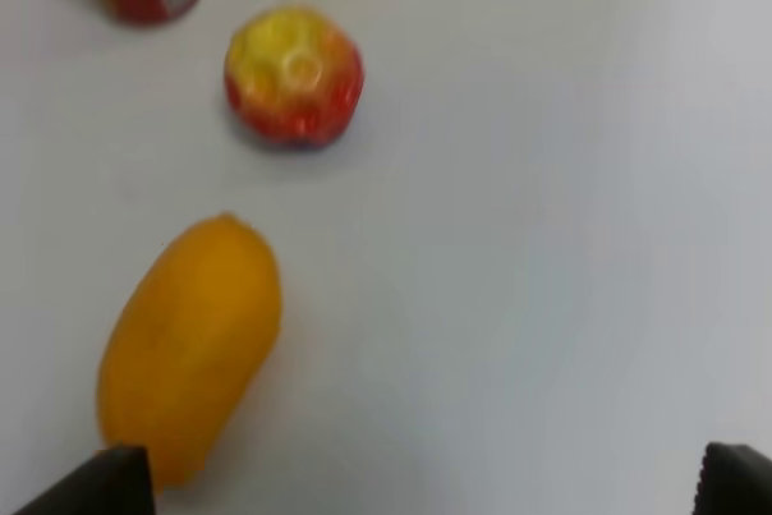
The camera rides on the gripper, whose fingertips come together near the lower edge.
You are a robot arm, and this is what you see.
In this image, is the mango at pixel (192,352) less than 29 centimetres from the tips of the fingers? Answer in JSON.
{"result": true}
